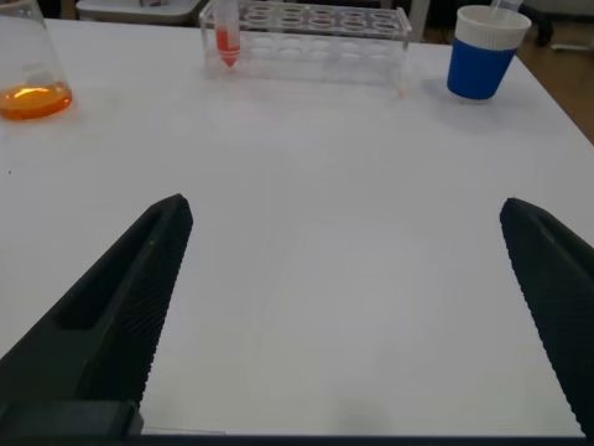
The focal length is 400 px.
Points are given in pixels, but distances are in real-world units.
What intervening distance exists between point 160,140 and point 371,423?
0.321 meters

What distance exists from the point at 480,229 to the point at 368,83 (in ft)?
0.876

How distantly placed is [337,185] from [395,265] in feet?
0.325

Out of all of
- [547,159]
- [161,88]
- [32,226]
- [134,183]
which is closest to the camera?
[32,226]

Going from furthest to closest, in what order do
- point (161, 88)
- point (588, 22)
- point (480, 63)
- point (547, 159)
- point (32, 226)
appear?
point (588, 22), point (161, 88), point (480, 63), point (547, 159), point (32, 226)

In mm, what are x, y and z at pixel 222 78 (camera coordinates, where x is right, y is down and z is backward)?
(-93, -181, -509)

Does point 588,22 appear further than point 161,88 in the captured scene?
Yes

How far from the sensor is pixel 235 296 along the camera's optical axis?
0.888ft

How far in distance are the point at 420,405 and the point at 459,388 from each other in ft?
0.089

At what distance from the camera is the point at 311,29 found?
461 millimetres

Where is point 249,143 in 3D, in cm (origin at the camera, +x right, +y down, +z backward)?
(-4.7, -8.0, -40.5)

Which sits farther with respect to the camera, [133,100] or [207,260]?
[133,100]

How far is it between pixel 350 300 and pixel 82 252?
0.196 m

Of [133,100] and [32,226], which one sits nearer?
[32,226]

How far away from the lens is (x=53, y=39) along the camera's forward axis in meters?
0.588

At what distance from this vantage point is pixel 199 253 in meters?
0.297

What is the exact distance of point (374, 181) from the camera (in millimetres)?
363

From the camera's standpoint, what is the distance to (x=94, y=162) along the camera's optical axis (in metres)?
0.375

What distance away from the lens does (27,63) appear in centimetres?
39.4

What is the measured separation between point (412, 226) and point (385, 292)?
0.074 meters

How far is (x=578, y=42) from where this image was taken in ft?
9.052

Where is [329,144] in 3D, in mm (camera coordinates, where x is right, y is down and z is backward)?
(34, -79, -406)

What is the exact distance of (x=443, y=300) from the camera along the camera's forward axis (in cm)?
27.0
